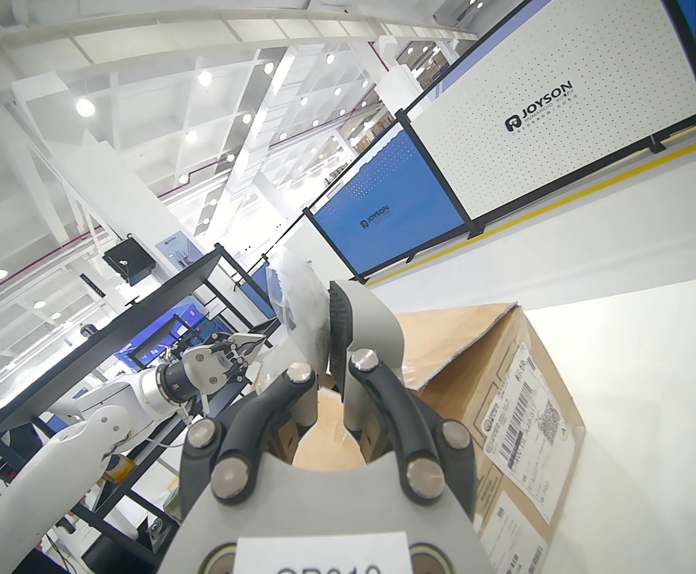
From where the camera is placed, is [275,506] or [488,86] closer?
[275,506]

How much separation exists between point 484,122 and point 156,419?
2.320 m

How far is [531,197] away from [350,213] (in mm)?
1579

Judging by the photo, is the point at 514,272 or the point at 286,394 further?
the point at 514,272

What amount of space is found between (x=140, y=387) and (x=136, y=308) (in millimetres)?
480

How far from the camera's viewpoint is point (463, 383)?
0.179m

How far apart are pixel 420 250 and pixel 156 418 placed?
260.4 cm

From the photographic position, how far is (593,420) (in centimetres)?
24.3

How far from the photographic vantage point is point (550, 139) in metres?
1.612

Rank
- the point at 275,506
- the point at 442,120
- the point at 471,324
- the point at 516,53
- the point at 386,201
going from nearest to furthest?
the point at 275,506, the point at 471,324, the point at 516,53, the point at 442,120, the point at 386,201

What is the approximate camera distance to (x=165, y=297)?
0.867 metres

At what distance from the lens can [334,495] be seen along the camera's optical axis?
0.064 metres

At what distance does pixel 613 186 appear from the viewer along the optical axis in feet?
4.677

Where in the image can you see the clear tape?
[303,305]

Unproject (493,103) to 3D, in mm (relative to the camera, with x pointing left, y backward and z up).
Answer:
(-1053, -1654, 1243)

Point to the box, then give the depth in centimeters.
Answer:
(490,380), 17.2 centimeters

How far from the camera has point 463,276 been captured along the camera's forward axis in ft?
6.040

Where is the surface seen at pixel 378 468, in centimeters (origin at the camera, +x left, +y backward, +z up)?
(-1.1, -6.8, -4.6)

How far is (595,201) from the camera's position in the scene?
144.0cm
